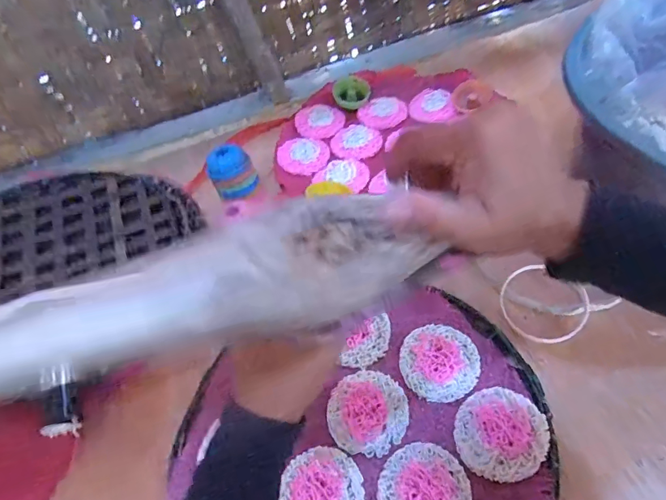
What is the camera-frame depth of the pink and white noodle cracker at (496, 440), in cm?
39.8
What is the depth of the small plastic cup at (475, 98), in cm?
69.6
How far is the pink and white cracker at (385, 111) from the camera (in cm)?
71.7
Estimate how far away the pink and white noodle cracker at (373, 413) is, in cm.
42.3
